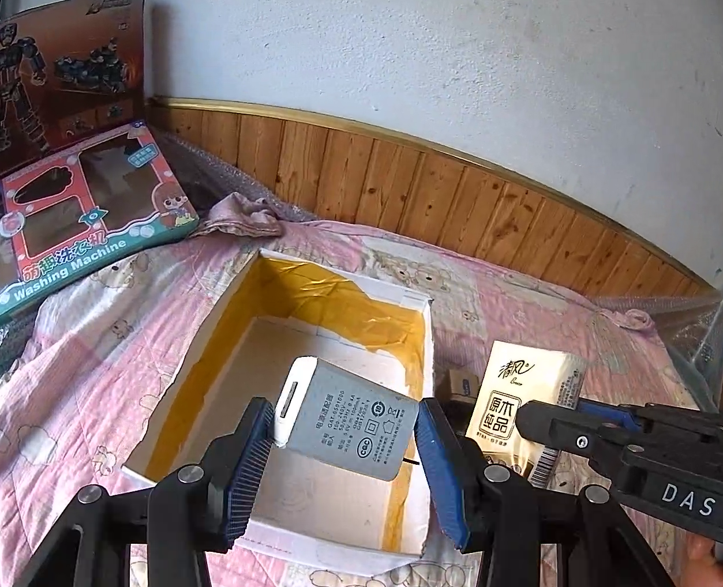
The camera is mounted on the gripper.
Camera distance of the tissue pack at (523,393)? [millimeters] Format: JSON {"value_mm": 156}
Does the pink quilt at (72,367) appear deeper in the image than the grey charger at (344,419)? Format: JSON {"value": true}
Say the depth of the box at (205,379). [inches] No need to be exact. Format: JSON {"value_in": 14}
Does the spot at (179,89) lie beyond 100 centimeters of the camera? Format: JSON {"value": false}
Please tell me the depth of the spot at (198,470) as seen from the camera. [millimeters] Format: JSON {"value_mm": 73}
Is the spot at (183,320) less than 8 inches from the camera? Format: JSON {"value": false}
